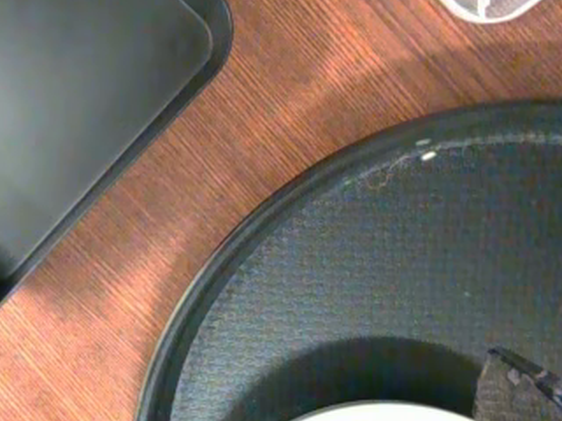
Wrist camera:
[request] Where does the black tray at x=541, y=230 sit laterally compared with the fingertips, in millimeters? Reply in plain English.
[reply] The horizontal offset in the image from the tool tip to the black tray at x=541, y=230 is 156 mm to the right.
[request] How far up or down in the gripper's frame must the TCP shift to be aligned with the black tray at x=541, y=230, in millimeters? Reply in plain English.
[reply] In the tool frame, the vertical correction needed to align with the black tray at x=541, y=230 is 64 mm down.
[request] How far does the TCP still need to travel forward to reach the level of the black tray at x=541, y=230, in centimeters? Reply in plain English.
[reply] The approach depth from the fingertips to the black tray at x=541, y=230 is about 15.6 cm.
